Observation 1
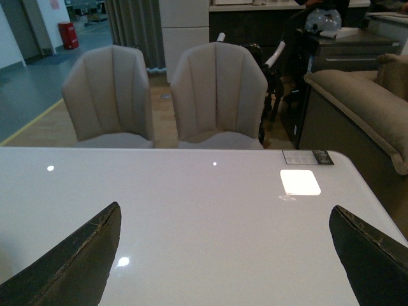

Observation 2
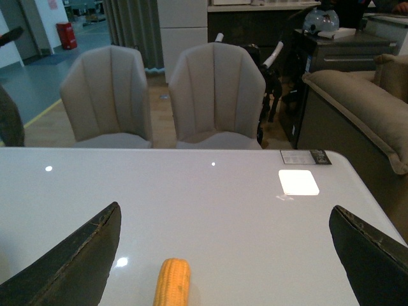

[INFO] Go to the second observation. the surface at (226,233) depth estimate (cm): 53
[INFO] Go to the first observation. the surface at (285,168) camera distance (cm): 71
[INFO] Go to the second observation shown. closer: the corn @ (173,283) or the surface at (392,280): surface at (392,280)
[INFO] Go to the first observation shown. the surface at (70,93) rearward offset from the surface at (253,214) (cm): 53
